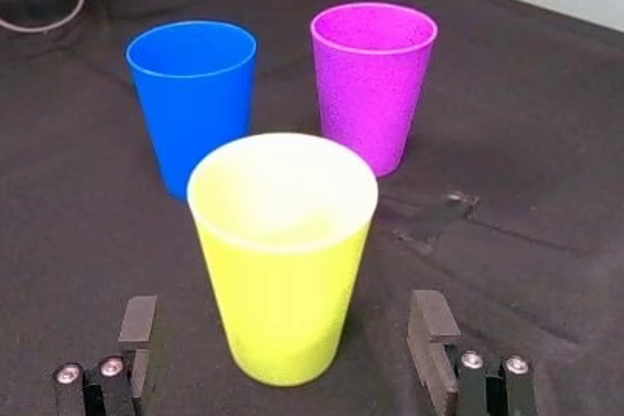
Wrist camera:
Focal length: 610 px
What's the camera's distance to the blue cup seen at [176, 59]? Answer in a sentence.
Measured from the camera, the blue cup seen at [176, 59] is 32.9 centimetres away.
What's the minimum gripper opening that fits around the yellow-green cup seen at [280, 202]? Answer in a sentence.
For the yellow-green cup seen at [280, 202], the width is 5.3 centimetres.
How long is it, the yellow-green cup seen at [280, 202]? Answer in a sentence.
The true length of the yellow-green cup seen at [280, 202], not its pixel size, is 9.3 centimetres.
